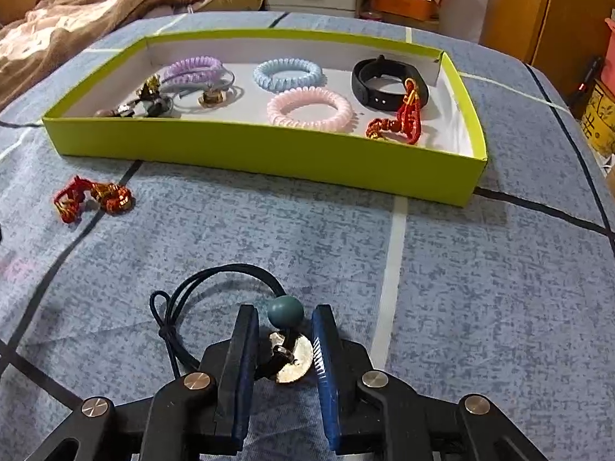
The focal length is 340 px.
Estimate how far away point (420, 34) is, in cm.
32.4
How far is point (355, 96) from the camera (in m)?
0.224
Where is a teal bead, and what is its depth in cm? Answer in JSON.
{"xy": [285, 309], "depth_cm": 11.7}
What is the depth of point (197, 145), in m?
0.171
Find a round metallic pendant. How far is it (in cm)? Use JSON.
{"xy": [297, 369], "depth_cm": 11.1}
